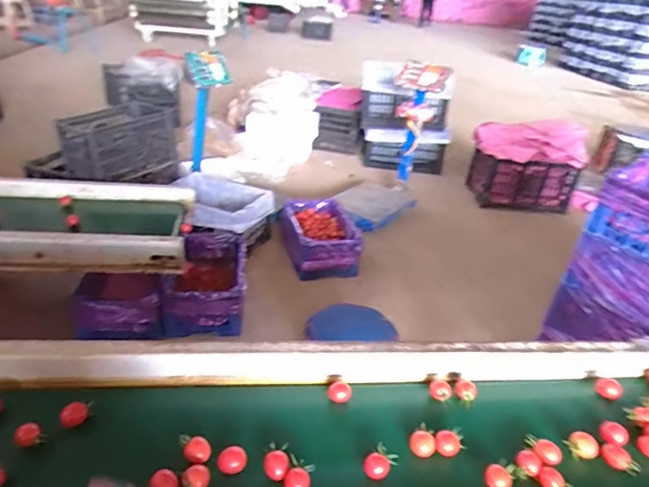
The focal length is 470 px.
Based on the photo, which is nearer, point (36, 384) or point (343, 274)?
point (36, 384)

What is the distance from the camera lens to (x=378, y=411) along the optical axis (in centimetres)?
68.6

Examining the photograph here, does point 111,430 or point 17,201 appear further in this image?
point 17,201

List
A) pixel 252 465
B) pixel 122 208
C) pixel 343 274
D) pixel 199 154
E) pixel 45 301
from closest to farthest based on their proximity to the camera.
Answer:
pixel 252 465 → pixel 45 301 → pixel 122 208 → pixel 343 274 → pixel 199 154

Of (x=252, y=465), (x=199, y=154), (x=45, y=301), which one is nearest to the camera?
(x=252, y=465)

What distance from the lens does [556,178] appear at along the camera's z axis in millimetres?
2572

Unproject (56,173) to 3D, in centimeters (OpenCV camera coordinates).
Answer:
(-115.0, -30.1, 199.6)

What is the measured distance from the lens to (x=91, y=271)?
1379 mm

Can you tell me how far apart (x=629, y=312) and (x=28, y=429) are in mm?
1342

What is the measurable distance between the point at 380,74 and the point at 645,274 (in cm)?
186.9

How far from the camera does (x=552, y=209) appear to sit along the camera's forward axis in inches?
105.35

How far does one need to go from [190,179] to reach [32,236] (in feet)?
3.041

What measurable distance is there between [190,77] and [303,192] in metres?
0.953

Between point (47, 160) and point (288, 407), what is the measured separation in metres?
2.001

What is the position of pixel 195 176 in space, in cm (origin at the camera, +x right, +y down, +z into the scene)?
(-59.3, -30.8, 214.2)

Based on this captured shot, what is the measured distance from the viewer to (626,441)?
0.639 meters

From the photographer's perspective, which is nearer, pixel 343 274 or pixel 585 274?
pixel 585 274

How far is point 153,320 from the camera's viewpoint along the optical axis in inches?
57.73

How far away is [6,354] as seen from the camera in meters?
0.619

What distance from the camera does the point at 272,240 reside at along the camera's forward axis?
198.0 centimetres

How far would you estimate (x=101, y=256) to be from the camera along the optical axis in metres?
1.321

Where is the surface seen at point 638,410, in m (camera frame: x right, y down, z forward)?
(0.453, 0.242, 0.682)

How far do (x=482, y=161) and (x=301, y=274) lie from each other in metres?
1.469
